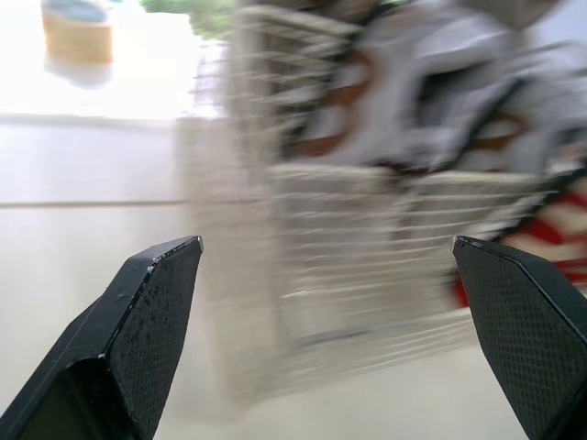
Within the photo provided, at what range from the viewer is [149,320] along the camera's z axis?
0.225ft

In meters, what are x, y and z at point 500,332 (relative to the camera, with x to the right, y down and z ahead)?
(0.045, 0.024, 0.078)

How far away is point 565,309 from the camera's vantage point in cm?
6.2

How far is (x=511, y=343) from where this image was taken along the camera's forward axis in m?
0.074

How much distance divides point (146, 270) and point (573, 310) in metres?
0.077

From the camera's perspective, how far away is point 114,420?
60mm

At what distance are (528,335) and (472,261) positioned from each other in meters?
0.028

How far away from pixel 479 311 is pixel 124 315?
7.9cm

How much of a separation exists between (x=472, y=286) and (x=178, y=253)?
7.4 centimetres

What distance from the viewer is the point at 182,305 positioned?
84 mm

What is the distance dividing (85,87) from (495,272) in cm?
42.4

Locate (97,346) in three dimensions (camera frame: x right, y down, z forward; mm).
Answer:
(-31, 20, 57)

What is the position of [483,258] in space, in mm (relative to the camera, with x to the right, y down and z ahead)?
(46, 10, 88)

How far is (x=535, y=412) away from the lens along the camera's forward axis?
0.217 ft

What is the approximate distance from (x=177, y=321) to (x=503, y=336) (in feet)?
0.233

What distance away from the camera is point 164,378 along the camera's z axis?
7.4 centimetres

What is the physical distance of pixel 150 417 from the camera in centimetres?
6.7

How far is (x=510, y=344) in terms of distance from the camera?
74 mm
